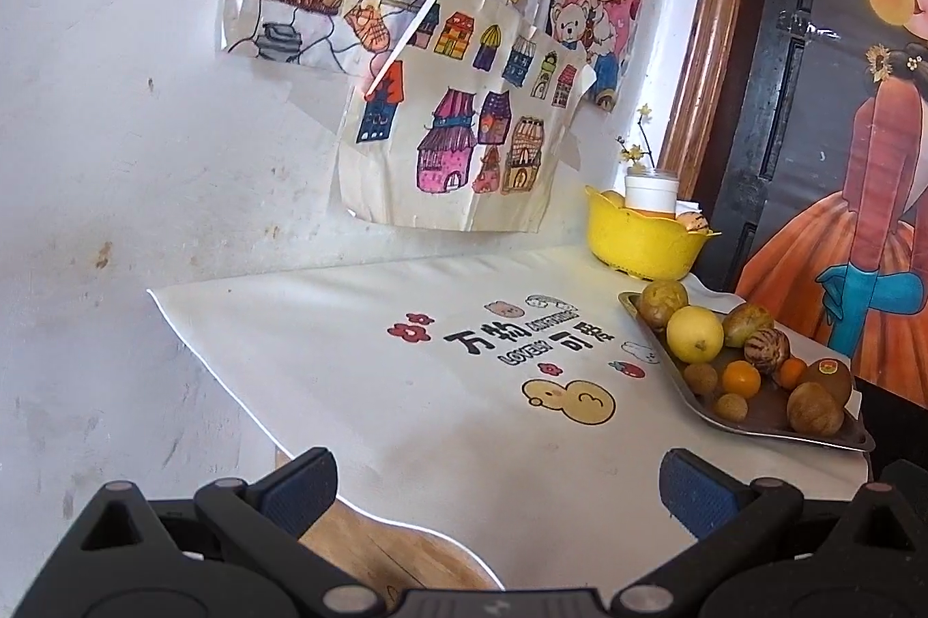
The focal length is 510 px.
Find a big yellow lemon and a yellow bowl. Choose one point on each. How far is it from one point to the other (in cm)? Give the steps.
Big yellow lemon: at (696, 335), depth ≈ 43.6 cm
Yellow bowl: at (643, 246), depth ≈ 69.0 cm
Gap in the image plane ≈ 12.5 cm
Depth gap = 69.0 - 43.6 = 25.4 cm
Distance = √(gap in the image plane² + depth gap²) = √(12.5² + 25.4²) = 28.3 cm
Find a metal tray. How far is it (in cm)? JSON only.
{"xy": [767, 406], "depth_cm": 41.0}
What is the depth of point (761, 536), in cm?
7.1
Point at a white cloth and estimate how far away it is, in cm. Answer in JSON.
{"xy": [438, 440], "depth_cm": 25.9}
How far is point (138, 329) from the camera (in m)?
0.318
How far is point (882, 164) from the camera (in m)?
0.772
